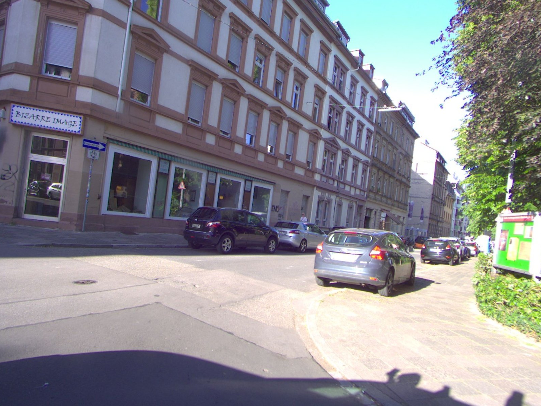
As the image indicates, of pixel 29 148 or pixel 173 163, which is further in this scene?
pixel 173 163

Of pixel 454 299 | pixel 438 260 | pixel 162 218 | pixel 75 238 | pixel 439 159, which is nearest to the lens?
pixel 454 299

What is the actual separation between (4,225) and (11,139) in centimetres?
278

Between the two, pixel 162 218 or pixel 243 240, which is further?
pixel 162 218

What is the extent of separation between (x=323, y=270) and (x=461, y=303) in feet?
10.5

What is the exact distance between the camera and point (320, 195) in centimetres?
2607

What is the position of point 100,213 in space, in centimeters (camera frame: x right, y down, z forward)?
(-626, 40, 1227)

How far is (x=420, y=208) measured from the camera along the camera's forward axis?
206 feet

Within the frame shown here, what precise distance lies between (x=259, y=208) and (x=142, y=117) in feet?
32.4

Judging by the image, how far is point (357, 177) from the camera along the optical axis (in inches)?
1266

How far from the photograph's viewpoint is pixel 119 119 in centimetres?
1254

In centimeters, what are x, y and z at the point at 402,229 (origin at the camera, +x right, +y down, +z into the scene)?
(1889, 363, 4781)

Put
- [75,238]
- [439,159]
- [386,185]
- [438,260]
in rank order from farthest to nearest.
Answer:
[439,159] → [386,185] → [438,260] → [75,238]

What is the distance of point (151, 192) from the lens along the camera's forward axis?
14.0 m

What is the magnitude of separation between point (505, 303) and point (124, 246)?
9893 millimetres

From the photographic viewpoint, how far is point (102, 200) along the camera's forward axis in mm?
12291

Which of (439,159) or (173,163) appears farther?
(439,159)

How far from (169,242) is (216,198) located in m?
4.94

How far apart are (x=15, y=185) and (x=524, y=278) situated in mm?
14230

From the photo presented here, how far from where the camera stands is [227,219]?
38.4 feet

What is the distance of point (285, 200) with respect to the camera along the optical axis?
22743mm

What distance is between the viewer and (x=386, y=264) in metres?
7.22

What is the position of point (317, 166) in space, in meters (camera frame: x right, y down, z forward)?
(3.56, -2.67, 25.44)
